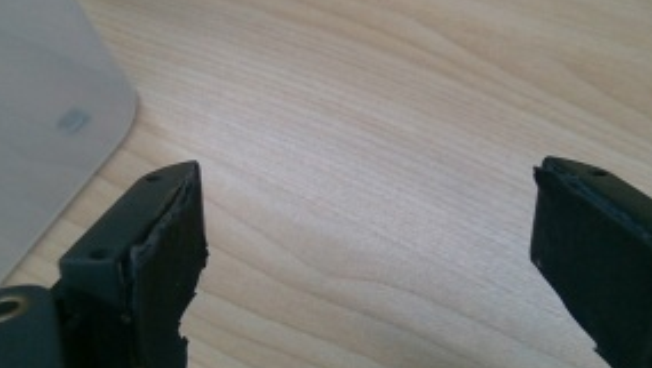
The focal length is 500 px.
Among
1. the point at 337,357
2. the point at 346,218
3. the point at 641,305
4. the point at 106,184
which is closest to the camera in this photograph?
the point at 641,305

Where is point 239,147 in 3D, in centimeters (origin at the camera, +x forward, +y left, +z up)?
(18.7, 3.3, 1.4)

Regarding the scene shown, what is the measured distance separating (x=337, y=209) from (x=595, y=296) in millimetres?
97

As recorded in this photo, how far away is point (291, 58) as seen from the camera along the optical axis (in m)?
0.205

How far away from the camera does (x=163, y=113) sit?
20.0 centimetres

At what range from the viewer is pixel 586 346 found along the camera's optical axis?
0.454 ft

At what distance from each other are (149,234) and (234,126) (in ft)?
0.399

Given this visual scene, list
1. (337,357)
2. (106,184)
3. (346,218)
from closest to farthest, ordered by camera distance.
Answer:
1. (337,357)
2. (346,218)
3. (106,184)

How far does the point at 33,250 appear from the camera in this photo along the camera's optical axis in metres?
0.177

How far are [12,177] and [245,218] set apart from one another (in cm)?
7.5

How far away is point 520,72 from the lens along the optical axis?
0.186 metres

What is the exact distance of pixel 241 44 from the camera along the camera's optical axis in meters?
0.213

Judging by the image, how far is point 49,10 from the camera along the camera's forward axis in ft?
0.479

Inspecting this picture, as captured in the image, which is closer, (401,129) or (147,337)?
(147,337)

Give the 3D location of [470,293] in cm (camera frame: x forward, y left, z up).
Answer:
(15.0, -4.3, -3.2)

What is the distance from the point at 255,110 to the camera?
7.64 inches

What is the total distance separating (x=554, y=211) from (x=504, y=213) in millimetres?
69

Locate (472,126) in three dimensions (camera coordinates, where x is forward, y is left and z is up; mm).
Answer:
(177, -52, 21)

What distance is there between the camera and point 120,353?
2.70 inches

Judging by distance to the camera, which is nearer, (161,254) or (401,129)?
(161,254)

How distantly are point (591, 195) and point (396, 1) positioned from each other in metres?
0.155

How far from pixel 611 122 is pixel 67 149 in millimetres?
190
